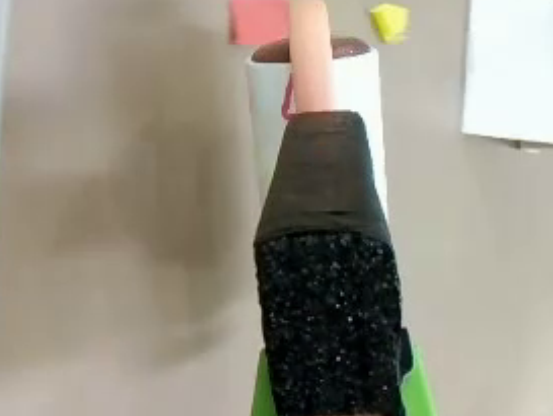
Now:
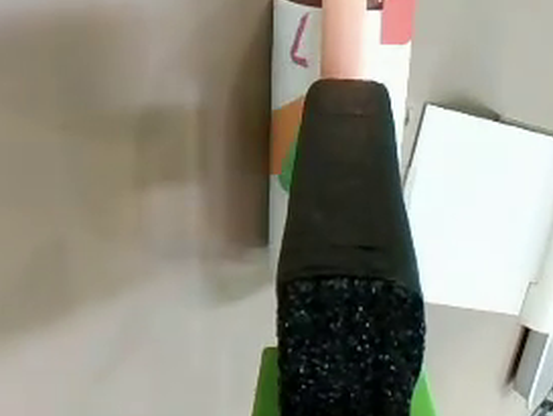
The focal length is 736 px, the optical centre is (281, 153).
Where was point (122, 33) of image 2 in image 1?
out of view
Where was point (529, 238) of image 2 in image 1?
out of view
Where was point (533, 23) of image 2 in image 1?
out of view
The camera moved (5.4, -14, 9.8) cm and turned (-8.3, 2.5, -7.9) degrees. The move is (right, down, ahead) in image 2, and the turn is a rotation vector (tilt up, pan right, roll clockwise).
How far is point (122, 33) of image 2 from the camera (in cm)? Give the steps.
Same point in image 1: out of view, so can't triangulate
Depth ≈ 19.2 cm
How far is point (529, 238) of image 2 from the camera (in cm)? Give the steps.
Same point in image 1: out of view, so can't triangulate
Depth ≈ 37.9 cm
